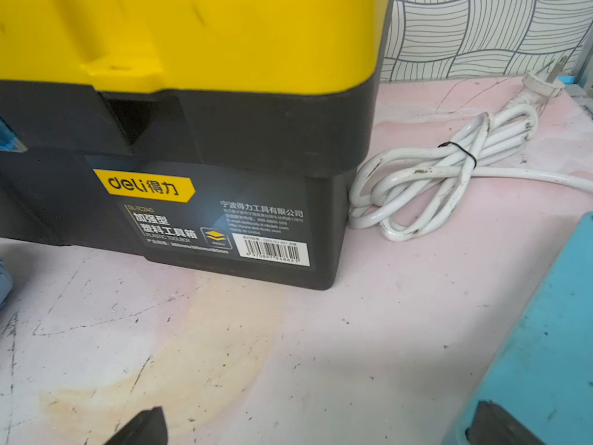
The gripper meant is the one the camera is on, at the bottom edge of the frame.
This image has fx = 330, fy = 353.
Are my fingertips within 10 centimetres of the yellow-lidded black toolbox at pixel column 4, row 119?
no
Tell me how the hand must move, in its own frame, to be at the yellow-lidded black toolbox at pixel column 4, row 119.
left: 12.7 centimetres / up: 6.8 centimetres / forward: 7.5 centimetres
